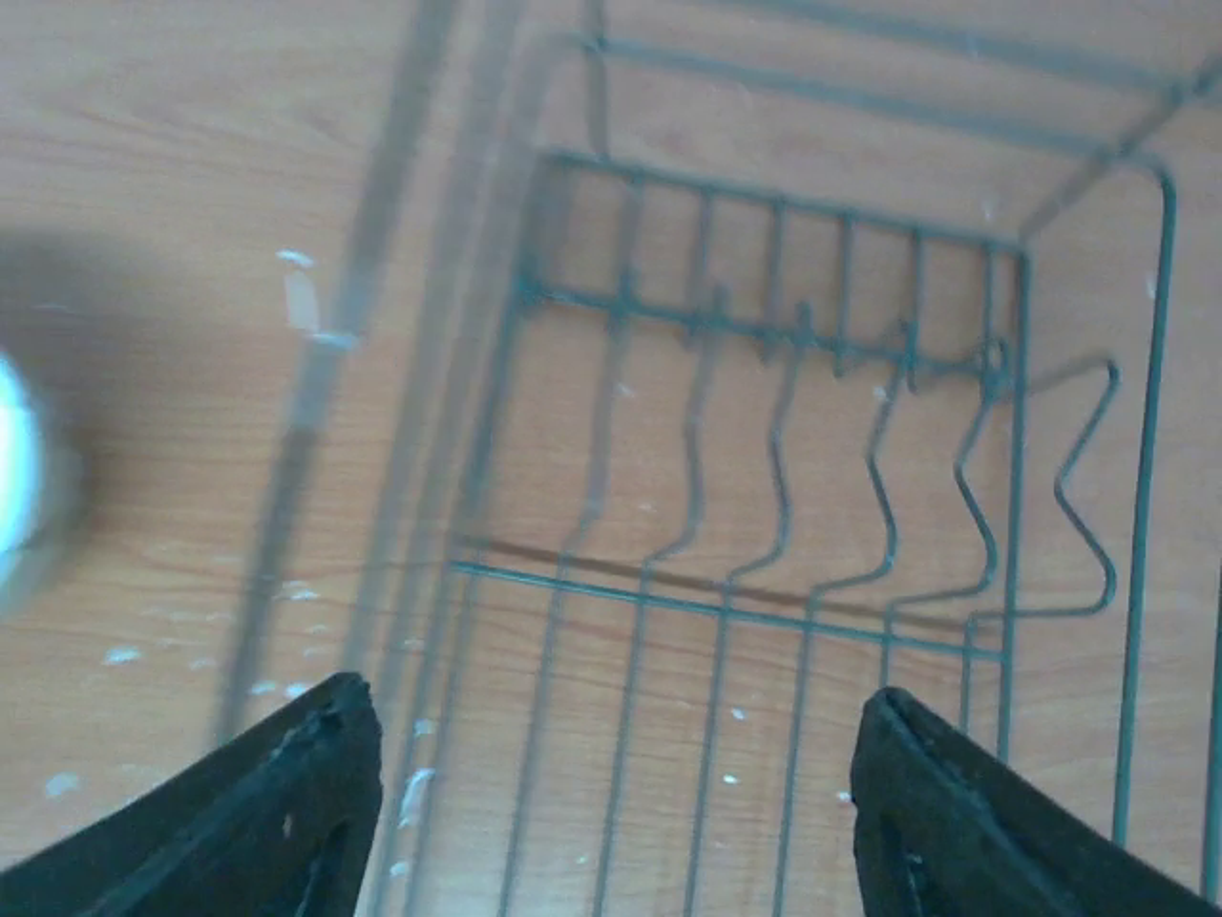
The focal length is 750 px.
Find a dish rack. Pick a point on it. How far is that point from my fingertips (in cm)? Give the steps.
Where the fingertips would meet: at (621, 709), depth ≈ 9.6 cm
Dish rack: at (701, 342), depth ≈ 29.9 cm
Ahead = object depth − fingertip depth = 29.9 − 9.6 = 20.3 cm
Right of the fingertips ≈ 3.5 cm
Down from the fingertips ≈ -7.7 cm
Total distance = √(ahead² + right² + down²) = √(20.3² + 3.5² + (-7.7)²) = 22.0 cm
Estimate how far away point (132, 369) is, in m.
0.28
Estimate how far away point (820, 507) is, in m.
0.29
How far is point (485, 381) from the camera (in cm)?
29.2
